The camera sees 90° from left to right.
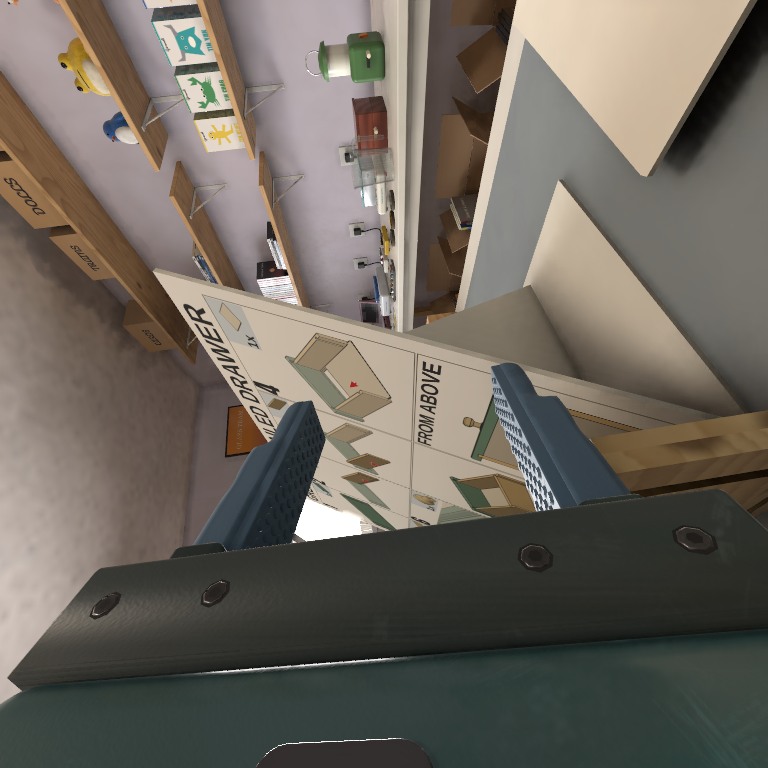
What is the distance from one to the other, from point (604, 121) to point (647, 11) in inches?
1.52

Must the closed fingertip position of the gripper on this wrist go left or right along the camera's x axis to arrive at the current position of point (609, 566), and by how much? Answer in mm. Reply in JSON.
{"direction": "right", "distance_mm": 22}

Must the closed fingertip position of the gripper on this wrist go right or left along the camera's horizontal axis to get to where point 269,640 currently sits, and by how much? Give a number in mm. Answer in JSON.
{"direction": "left", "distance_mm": 24}

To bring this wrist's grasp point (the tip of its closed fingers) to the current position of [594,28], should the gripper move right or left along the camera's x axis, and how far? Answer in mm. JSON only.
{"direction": "right", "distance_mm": 92}

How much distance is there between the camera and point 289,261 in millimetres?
1936

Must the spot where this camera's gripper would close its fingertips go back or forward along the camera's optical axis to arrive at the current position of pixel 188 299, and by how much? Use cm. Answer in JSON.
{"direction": "forward", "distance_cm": 7.9}

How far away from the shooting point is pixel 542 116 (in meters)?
0.270

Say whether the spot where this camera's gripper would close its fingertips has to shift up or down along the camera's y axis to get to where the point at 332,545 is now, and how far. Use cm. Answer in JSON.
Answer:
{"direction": "down", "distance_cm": 1.9}

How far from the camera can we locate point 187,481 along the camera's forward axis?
9.041 feet

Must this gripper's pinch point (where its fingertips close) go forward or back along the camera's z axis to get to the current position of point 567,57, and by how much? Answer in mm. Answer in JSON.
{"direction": "forward", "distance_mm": 51}

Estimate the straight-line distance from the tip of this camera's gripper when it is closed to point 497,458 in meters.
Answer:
0.119

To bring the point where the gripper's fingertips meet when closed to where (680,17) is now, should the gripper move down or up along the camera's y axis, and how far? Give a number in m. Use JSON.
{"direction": "up", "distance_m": 0.141}

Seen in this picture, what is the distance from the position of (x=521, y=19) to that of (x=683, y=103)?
0.165 metres

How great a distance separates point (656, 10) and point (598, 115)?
0.136 ft

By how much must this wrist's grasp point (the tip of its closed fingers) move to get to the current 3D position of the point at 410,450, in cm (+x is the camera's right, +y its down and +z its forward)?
(1.2, 4.2, 13.3)

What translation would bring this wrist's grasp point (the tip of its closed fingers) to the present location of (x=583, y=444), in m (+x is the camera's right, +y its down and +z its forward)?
(0.040, 0.006, -0.061)

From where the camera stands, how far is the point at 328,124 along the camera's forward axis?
161.7cm

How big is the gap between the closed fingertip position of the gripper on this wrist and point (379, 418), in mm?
111

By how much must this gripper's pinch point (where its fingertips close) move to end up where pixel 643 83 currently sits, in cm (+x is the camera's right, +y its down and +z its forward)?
(10.0, -13.3, 0.5)

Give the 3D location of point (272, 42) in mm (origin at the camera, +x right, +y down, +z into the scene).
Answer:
(-400, -1226, 1362)
